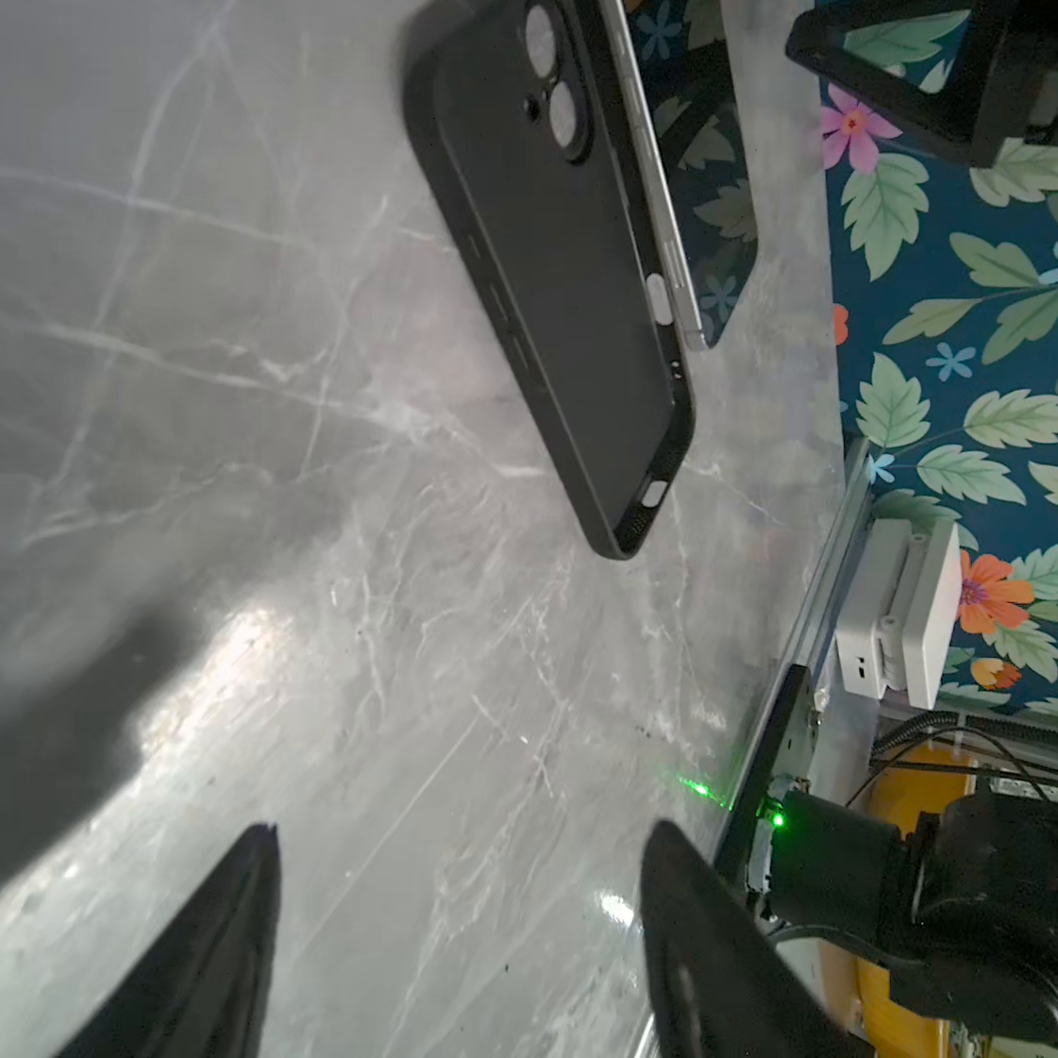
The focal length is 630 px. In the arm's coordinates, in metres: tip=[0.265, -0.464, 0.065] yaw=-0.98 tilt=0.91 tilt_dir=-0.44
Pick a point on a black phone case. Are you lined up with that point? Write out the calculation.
Black phone case: at (549, 222)
Going straight down, the gripper lands at: (278, 762)
Offset right in the picture ≈ 0.075 m
Offset up in the picture ≈ 0.117 m
Picture right, in the arm's axes = (cos(yaw), sin(yaw)) = (cos(-0.98), sin(-0.98)) = (0.557, -0.830)
Picture up, in the arm's axes = (-sin(yaw), cos(yaw)) = (0.830, 0.557)
Move = offset right × picture right + offset up × picture up = 0.075 × (0.557, -0.830) + 0.117 × (0.830, 0.557) = (0.139, 0.003) m
New position = tip + move = (0.265, -0.464) + (0.139, 0.003) = (0.404, -0.461) m
Length of the move = √(0.139² + 0.003²) = 0.139 m
Lined up (within 0.02 m)? 0.139 ≥ 0.02, so no
